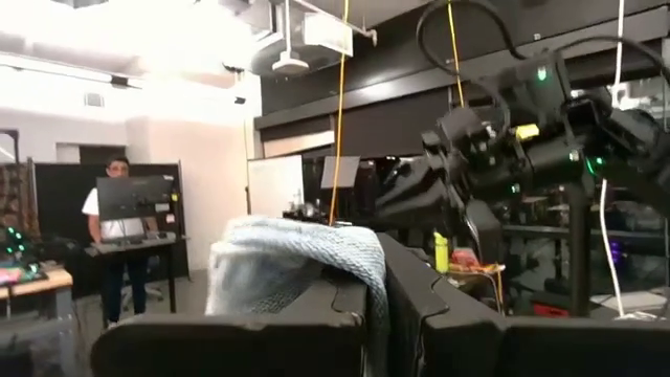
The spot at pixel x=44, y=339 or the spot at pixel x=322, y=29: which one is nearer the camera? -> spot at pixel x=44, y=339
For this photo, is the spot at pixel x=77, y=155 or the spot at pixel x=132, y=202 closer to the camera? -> spot at pixel x=132, y=202
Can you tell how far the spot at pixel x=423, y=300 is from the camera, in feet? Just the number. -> 0.2
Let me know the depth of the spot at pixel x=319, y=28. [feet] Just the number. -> 12.1
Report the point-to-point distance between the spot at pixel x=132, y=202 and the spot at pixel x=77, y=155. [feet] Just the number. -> 4.6
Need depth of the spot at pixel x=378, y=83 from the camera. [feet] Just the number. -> 13.4
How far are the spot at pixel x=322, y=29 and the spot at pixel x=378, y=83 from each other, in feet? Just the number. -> 2.9
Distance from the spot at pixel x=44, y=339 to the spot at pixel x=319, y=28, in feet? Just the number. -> 11.9
